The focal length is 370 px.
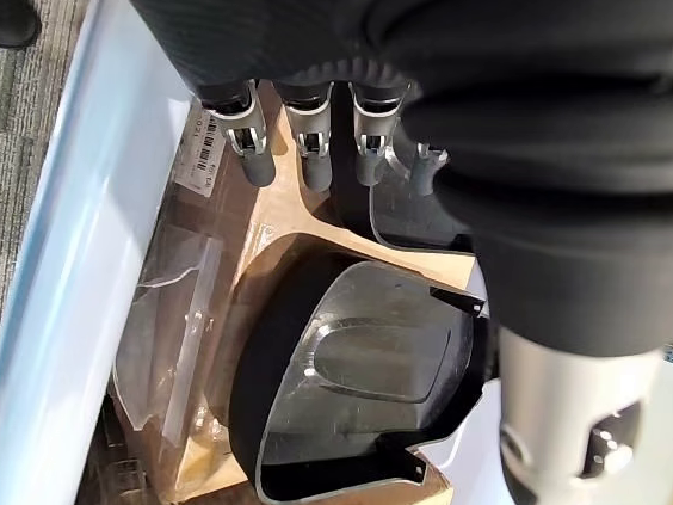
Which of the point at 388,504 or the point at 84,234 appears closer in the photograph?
the point at 84,234

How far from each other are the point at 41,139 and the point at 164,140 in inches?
27.54

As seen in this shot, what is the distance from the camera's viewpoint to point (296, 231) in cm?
24.2

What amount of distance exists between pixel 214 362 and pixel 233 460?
0.253 feet

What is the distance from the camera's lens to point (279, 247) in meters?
0.238

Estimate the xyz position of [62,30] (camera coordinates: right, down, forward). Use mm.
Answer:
(-448, -363, 620)

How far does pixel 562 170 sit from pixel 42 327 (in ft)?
0.420

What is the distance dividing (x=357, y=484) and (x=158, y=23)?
292 mm

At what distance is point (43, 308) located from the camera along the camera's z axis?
0.104 metres

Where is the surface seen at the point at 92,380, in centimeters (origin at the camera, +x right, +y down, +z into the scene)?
(-7.5, 4.0, 11.5)

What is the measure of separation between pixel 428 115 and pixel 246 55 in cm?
4.0

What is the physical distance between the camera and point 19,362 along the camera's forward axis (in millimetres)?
103

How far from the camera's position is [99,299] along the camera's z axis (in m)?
0.112

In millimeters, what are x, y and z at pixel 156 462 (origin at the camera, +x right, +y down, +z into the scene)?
(-120, 140, 246)

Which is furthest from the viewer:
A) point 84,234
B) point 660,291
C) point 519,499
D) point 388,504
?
point 388,504

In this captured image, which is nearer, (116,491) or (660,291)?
(660,291)

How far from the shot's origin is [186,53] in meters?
0.077

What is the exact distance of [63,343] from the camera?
10.7 centimetres

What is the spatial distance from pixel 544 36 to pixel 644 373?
0.049 metres

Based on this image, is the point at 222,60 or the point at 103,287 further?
the point at 103,287

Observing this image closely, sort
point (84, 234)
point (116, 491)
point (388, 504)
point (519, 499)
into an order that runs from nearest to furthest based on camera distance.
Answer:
point (519, 499), point (84, 234), point (116, 491), point (388, 504)

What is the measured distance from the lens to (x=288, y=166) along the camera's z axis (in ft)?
0.752

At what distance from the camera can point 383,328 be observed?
0.299 meters
